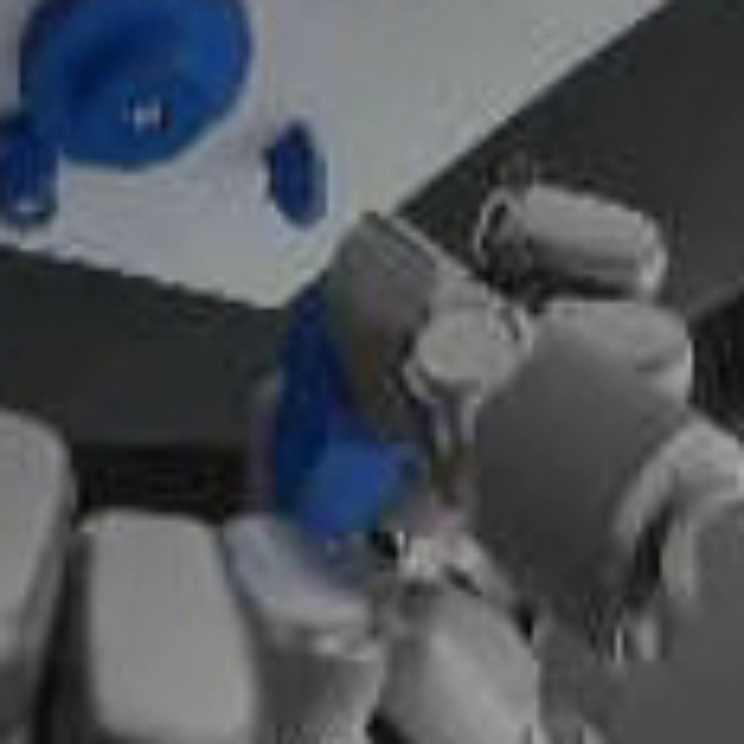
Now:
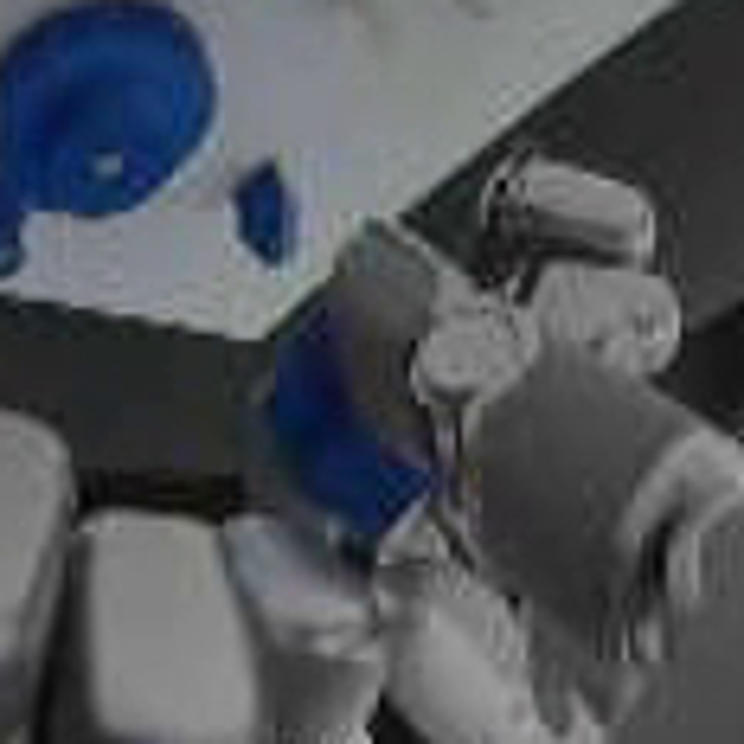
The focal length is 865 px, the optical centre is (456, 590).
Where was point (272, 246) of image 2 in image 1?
[301, 209]
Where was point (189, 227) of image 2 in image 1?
[220, 183]
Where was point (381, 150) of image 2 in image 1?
[411, 114]
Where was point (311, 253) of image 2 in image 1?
[331, 222]
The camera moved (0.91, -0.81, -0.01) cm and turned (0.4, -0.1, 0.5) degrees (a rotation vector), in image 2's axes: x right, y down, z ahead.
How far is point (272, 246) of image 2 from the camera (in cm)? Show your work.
Match in image 1: (301, 209)
Lens distortion: too large to triangulate
Depth by eye: about 26.7 cm
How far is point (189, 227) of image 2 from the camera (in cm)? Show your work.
Match in image 1: (220, 183)
Lens distortion: too large to triangulate
Depth by eye: about 27.7 cm
